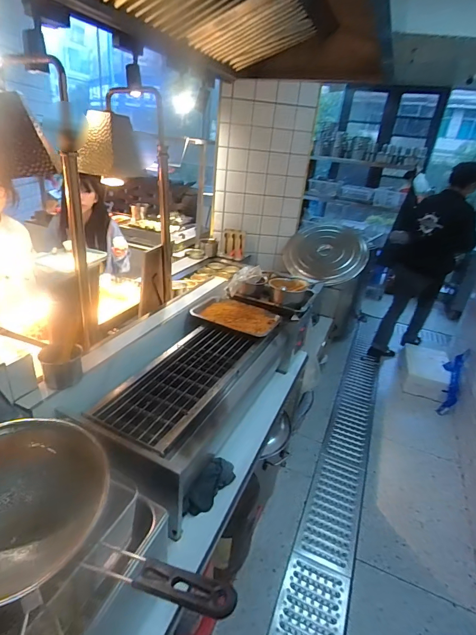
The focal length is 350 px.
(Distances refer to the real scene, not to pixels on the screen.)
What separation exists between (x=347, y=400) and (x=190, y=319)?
1.583 meters

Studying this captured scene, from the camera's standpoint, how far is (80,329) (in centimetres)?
106.2

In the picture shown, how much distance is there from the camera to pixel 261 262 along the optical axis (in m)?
2.644

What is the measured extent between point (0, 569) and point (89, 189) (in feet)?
5.298

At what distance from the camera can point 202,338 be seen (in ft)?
3.799

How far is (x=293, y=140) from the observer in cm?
214.8

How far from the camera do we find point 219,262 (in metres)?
2.510

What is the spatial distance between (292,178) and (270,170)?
5.94 inches

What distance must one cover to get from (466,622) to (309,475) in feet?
2.538

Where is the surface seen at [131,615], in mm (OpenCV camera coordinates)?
(-194, 544, 645)

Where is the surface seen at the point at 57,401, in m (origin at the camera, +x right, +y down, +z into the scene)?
(-0.416, 0.195, 0.816)

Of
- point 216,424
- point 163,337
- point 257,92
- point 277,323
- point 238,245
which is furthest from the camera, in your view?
point 238,245

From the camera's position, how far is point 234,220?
8.283 feet

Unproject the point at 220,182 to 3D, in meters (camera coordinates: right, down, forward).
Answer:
(-0.116, -0.915, 2.392)

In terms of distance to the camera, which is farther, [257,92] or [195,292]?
[257,92]

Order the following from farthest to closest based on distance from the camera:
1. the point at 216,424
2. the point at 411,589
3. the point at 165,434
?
the point at 411,589 > the point at 216,424 > the point at 165,434

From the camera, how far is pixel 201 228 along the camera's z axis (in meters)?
2.535

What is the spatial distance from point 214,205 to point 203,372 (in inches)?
69.41

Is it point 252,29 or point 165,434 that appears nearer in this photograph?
point 165,434

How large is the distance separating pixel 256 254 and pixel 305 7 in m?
1.438

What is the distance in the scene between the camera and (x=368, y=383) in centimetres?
264.8

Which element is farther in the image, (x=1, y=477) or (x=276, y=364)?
(x=276, y=364)

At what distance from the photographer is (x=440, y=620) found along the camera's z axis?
1.361m
